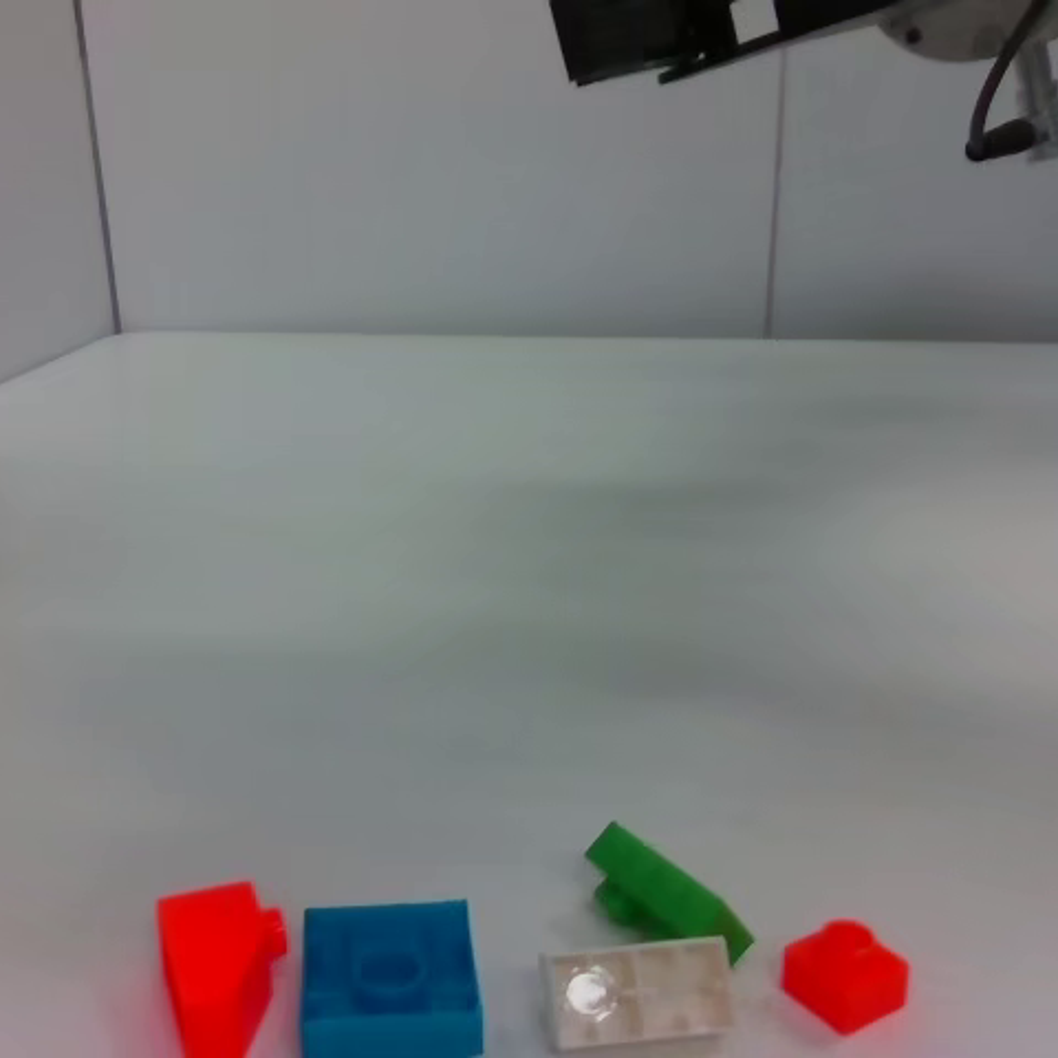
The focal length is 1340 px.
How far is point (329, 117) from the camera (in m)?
0.77
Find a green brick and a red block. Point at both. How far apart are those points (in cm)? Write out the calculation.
Green brick: at (649, 893), depth ≈ 25.8 cm
Red block: at (843, 975), depth ≈ 23.9 cm
Gap in the image plane ≈ 3.1 cm
Depth gap = 25.8 - 23.9 = 1.9 cm
Distance = √(gap in the image plane² + depth gap²) = √(3.1² + 1.9²) = 3.6 cm
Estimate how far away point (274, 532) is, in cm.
49.2
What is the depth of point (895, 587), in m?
0.41
